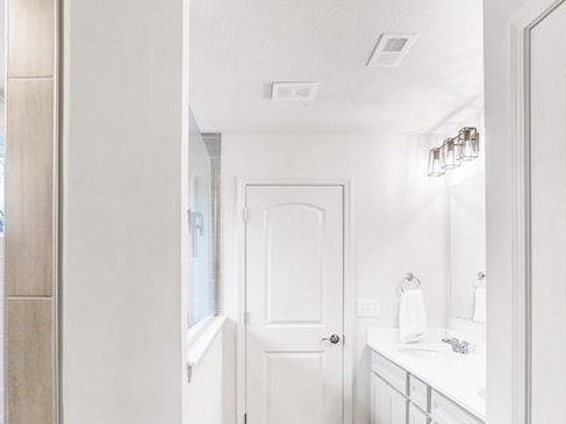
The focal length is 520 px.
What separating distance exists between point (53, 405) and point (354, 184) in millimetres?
2877

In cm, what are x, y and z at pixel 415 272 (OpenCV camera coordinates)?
(95, 44, 383)

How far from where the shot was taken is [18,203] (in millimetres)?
1217

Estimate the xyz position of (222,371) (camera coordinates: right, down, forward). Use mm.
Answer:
(-424, 1116, 3589)

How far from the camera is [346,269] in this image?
378 centimetres

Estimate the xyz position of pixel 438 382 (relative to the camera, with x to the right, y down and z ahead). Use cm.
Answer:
(73, 81, 250)

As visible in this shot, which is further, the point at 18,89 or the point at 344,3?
the point at 344,3

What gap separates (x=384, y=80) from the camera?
2718 millimetres

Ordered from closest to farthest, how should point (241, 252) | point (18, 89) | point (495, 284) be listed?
point (18, 89) → point (495, 284) → point (241, 252)

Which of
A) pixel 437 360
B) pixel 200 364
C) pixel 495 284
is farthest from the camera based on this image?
pixel 437 360

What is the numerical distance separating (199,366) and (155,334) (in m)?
0.68

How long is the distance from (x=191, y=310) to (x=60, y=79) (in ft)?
4.24

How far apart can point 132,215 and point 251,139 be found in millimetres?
2352

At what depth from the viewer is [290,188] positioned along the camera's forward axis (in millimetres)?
3798

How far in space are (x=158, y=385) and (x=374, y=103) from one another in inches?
85.7

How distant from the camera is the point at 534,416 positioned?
1.34 meters

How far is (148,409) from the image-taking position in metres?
1.51

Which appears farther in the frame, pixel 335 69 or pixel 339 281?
pixel 339 281

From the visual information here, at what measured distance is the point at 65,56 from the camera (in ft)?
4.32

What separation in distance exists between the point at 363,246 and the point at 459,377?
51.7 inches

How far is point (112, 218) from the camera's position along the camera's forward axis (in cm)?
147

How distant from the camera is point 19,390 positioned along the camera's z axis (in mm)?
1221

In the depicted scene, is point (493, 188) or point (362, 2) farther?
point (362, 2)
